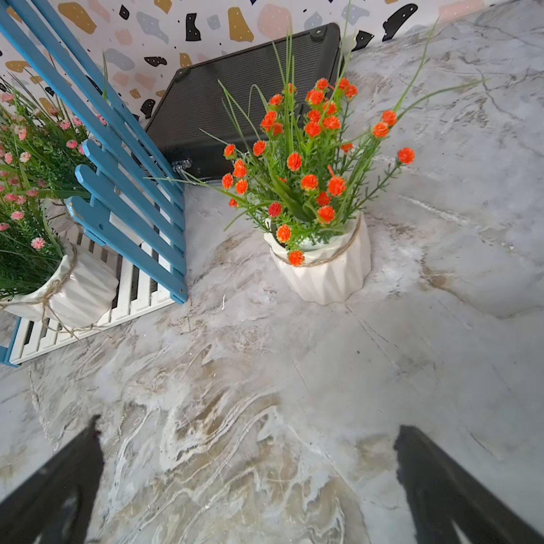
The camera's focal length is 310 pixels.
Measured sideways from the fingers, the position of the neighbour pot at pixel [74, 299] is 21.1 centimeters left.
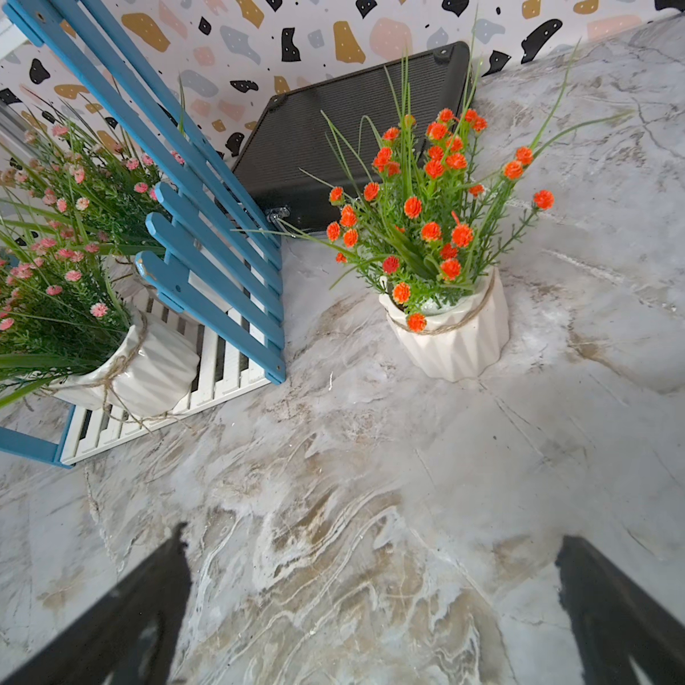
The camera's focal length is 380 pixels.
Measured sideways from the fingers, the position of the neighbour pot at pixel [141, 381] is 22.5 centimeters left.
